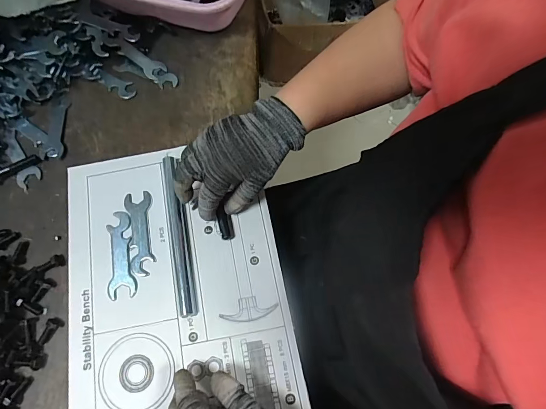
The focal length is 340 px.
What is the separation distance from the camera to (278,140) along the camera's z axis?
0.32 metres

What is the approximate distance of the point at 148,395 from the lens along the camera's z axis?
1.031 feet

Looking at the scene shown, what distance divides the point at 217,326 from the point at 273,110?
219 mm

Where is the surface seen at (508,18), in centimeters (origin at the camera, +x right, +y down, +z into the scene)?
(12.3, -9.8, 18.6)

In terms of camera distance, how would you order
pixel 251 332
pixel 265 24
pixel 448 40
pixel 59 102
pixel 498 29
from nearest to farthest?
pixel 498 29 → pixel 448 40 → pixel 251 332 → pixel 59 102 → pixel 265 24

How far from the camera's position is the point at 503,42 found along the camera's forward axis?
7.37 inches

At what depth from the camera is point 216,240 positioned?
36.1 centimetres

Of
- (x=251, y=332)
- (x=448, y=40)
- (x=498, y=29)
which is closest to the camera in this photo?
(x=498, y=29)

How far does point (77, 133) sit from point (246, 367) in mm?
342

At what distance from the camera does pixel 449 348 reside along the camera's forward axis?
194mm

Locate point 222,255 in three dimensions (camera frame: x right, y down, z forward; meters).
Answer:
(-0.055, 0.055, 0.357)

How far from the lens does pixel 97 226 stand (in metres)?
0.36

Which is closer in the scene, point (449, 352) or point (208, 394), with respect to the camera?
point (449, 352)

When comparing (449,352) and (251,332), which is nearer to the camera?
(449,352)

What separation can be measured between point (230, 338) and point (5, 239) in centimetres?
27.9

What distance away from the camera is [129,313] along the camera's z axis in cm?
33.7

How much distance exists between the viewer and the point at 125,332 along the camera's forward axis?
1.085 ft

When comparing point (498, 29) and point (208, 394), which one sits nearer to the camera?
point (498, 29)

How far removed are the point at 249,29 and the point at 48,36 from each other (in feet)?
0.82

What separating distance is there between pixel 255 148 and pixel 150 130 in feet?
0.56

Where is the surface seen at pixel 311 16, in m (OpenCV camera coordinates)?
(0.119, -0.598, 1.085)

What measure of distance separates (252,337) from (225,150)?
0.18m

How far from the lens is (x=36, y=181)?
1.278 ft
